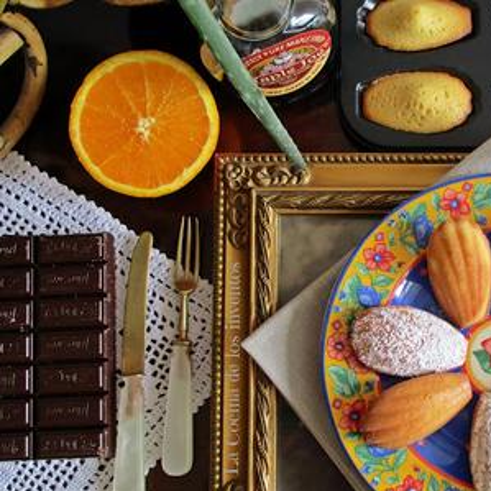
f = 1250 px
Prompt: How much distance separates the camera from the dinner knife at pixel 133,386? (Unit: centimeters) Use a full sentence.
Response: Seen from the camera, the dinner knife at pixel 133,386 lies at a depth of 77.4 centimeters.

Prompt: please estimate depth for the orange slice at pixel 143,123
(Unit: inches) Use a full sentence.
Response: Along the camera's viewing axis, the orange slice at pixel 143,123 is 30.2 inches out.

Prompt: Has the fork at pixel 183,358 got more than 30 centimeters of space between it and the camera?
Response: Yes

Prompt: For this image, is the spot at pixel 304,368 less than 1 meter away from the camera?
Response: Yes

